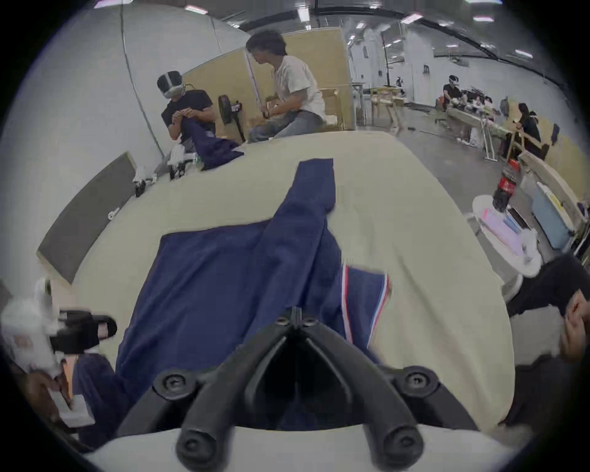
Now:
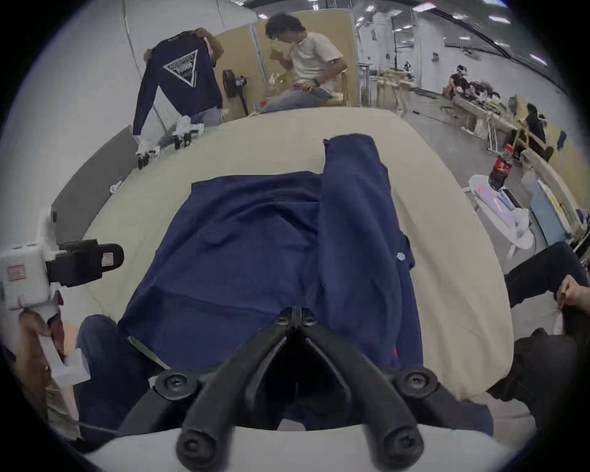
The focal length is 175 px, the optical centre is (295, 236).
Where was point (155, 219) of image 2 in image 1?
[145, 260]
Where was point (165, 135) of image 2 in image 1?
[162, 162]
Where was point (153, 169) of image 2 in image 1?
[147, 200]
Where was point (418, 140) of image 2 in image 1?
[415, 165]
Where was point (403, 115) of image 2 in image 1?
[398, 133]
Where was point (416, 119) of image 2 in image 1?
[412, 136]
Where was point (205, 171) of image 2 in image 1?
[194, 211]
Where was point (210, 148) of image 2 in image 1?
[201, 183]
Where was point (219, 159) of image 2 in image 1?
[208, 197]
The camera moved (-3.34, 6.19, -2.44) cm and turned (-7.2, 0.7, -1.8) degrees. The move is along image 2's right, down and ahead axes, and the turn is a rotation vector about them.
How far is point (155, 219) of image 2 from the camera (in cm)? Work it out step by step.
In image 1: (145, 260)
Lens distortion: too large to triangulate
Estimated depth ≈ 42.6 cm
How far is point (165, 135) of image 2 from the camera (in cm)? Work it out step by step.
In image 1: (162, 162)
Lens distortion: too large to triangulate
Estimated depth ≈ 110.3 cm
